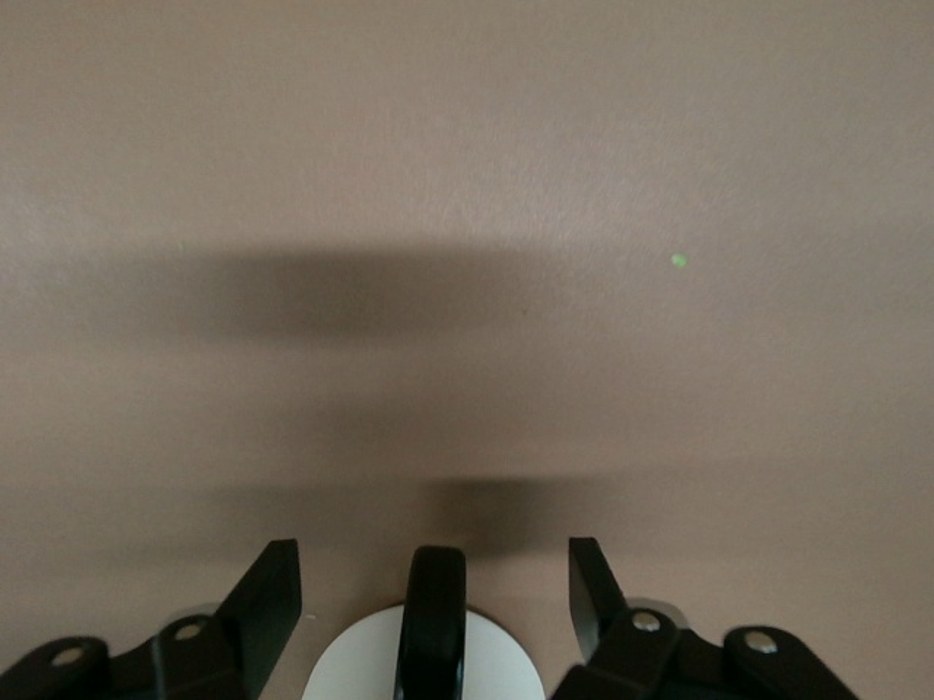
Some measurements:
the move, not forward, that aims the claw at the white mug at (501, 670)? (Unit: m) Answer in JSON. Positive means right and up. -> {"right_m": 0.022, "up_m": -0.058}
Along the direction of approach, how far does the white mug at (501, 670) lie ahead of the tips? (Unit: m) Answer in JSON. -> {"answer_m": 0.030}
